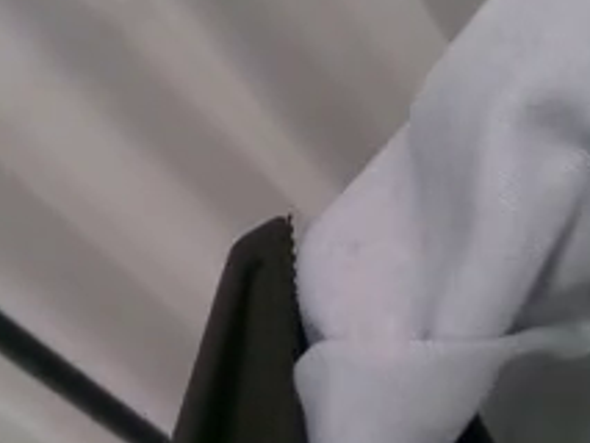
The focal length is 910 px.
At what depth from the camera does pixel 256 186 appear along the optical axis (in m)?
1.24

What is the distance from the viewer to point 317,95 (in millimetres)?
1187

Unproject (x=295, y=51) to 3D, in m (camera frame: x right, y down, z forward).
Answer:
(-0.002, -0.212, 1.141)

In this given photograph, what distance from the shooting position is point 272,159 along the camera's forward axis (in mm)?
1223

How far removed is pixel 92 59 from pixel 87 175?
0.16 m

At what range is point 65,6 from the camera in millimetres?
1021

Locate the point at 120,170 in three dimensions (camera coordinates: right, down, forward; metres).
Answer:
(-0.229, -0.066, 1.163)

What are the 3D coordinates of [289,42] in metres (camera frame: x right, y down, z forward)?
(-0.009, -0.221, 1.131)

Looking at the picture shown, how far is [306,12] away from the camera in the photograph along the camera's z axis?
43.93 inches

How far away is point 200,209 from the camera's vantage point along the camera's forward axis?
1.24m

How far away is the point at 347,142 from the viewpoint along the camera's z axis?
1.24 metres

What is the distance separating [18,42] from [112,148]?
18.3 centimetres

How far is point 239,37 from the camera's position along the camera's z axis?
3.631ft

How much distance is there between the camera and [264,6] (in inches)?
43.08
